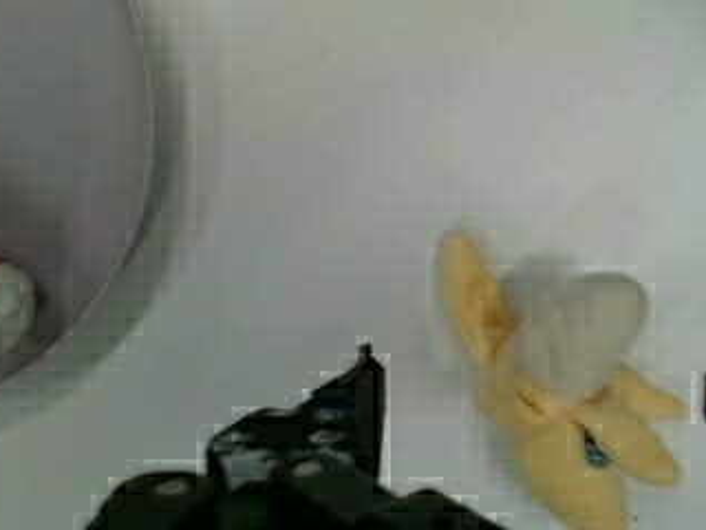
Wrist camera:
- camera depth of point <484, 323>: 25.5 cm
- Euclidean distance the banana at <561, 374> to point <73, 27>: 23.2 cm
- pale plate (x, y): <43, 166>
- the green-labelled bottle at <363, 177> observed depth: not visible
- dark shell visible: no
